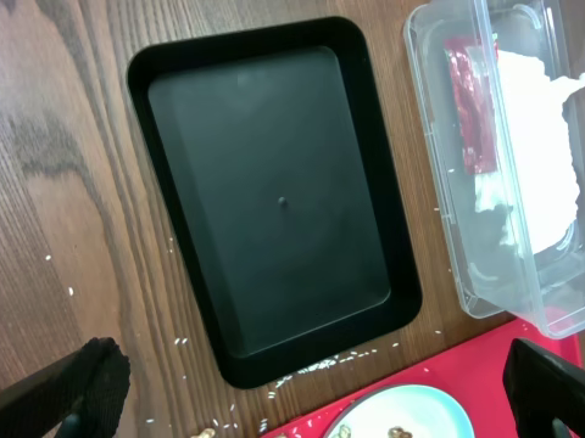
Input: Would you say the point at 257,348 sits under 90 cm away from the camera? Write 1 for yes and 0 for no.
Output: 1
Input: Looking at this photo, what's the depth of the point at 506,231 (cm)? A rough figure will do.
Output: The point at 506,231 sits about 39 cm away.
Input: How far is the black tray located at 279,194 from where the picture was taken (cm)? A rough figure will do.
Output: Maybe 35 cm.
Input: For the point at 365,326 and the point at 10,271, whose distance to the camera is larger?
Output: Looks like the point at 365,326.
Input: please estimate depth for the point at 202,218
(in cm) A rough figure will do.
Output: Close to 34 cm.
